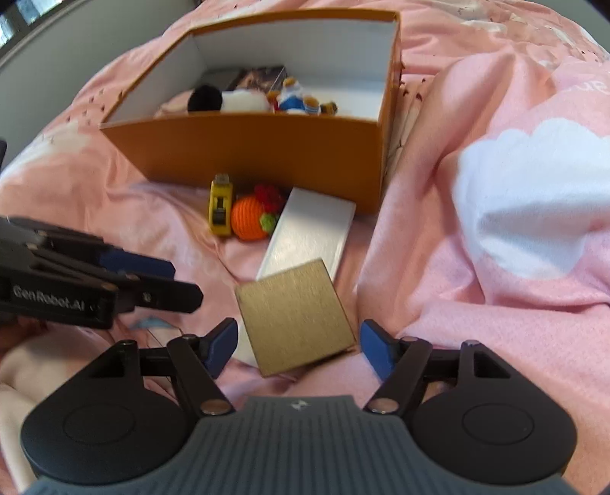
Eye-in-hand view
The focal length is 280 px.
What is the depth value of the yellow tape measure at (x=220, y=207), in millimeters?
251 millimeters
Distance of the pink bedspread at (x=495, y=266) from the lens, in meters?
0.129 meters
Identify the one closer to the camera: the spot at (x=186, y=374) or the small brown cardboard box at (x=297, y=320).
The spot at (x=186, y=374)
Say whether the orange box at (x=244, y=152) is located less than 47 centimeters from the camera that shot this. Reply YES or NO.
YES
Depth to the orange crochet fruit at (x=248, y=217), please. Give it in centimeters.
24.6 centimeters
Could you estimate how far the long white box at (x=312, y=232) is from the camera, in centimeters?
23.4 centimeters
